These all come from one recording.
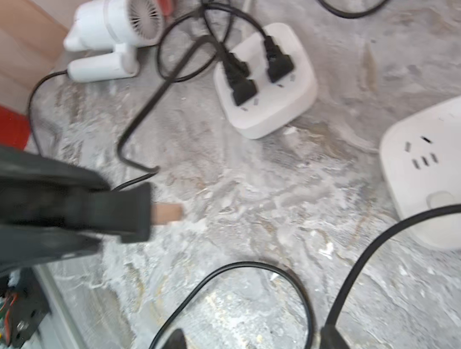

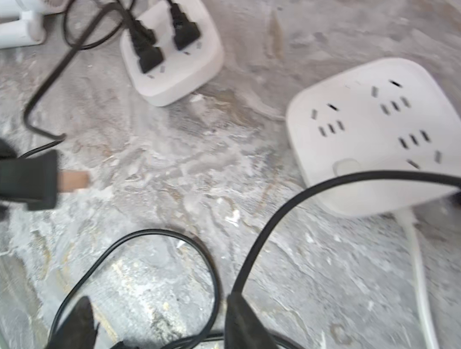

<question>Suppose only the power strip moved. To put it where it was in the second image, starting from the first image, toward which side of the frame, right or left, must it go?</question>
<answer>left</answer>
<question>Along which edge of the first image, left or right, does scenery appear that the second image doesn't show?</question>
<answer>left</answer>
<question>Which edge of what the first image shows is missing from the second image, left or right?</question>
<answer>left</answer>
